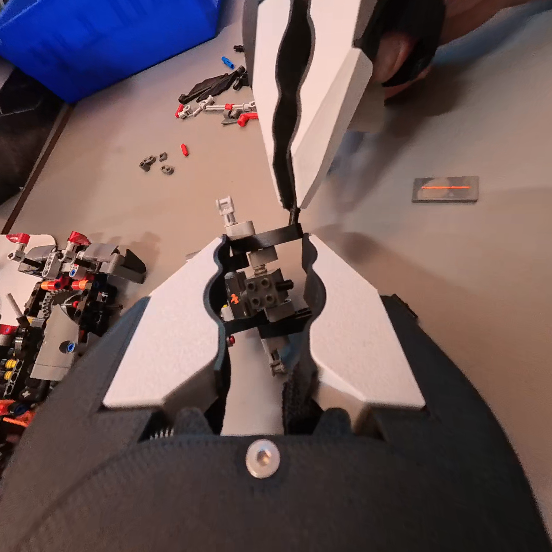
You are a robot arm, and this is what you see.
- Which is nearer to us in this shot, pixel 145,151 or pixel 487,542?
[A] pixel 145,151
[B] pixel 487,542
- [B]
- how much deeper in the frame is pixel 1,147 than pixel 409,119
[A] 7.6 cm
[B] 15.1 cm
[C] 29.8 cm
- [B]
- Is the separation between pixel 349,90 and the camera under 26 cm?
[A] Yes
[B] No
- [A]
